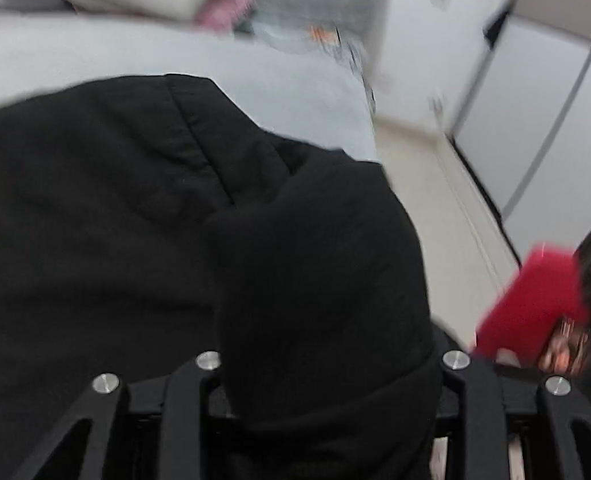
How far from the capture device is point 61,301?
20.0 cm

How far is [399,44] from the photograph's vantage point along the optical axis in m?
1.38

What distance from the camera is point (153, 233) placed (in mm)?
242

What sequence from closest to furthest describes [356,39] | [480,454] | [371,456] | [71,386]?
[480,454]
[371,456]
[71,386]
[356,39]

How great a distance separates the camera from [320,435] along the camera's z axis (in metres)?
0.07

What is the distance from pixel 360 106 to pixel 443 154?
3.554ft

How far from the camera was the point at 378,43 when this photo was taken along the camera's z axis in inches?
54.44

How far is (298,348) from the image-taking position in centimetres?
8.2

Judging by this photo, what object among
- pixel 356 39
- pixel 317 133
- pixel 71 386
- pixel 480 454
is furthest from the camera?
pixel 356 39

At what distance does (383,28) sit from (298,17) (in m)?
0.40

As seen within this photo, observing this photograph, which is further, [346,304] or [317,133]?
[317,133]

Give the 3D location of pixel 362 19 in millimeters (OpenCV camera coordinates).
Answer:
(262, -925, 1251)

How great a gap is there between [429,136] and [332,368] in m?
1.79

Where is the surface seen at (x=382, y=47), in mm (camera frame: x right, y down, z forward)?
(381, -876, 1396)

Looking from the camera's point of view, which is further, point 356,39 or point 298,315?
point 356,39

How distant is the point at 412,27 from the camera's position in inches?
51.71

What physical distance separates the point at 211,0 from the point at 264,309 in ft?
4.20

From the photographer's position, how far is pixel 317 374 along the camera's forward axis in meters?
0.08

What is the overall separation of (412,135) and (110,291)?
67.39 inches

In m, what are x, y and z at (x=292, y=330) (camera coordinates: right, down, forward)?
(-0.001, 0.022, 0.082)

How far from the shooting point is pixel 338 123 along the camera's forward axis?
62.3 cm

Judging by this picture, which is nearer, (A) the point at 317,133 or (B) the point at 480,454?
(B) the point at 480,454

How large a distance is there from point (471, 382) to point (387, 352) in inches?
0.89
